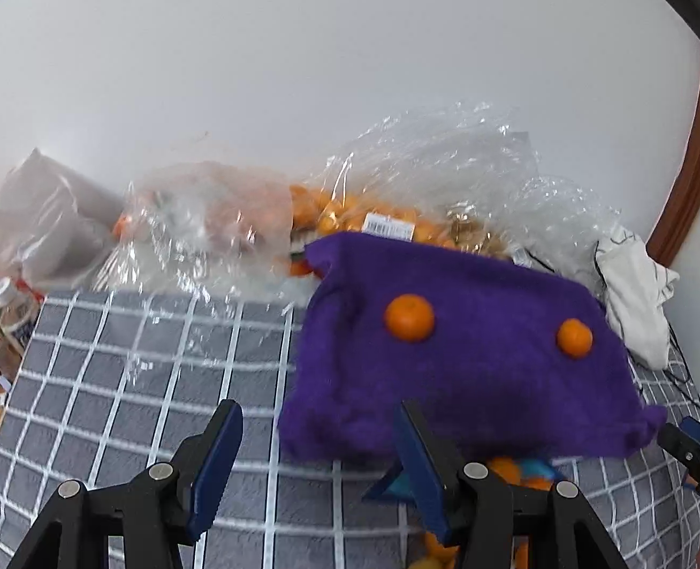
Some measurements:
If I drew a straight line from the point at 383,369 to the point at 141,351, how long would it be? Round it. Answer in a sentence. The real-world distance between the point at 383,369 and the point at 141,351 is approximately 0.20 metres.
Between the plain white wall @ 269,85 and the point at 584,267, which is further from where the shot was taken? Answer in a sentence. Given the point at 584,267 and the plain white wall @ 269,85, the farther one from the lens is the point at 584,267.
Which of the point at 141,351 and the point at 93,113 is at the greater distance from the camera? Answer in a sentence. Depth comparison of the point at 141,351 and the point at 93,113: the farther is the point at 93,113.
Is the point at 383,369 nearer to the camera than the point at 191,434, or the other way round? Answer in a sentence. Between the point at 191,434 and the point at 383,369, the lens is nearest to the point at 191,434.
How far is the white grid @ 136,379 from where the picture was taken? Round it. Answer in a sentence. The white grid @ 136,379 has a depth from the camera of 0.21 metres.
So how far away from us is the point at 320,150 in this picture? Round it. Tell me briefly. The point at 320,150 sits 0.41 metres from the camera.
Give me the depth of the point at 342,215. Round it. Tell me briefly. The point at 342,215 is at a depth of 0.37 metres.
For the log: distance between the white grid @ 136,379 and the point at 320,150? Round it. Answer in a sentence. The distance from the white grid @ 136,379 to the point at 320,150 is 0.34 metres.
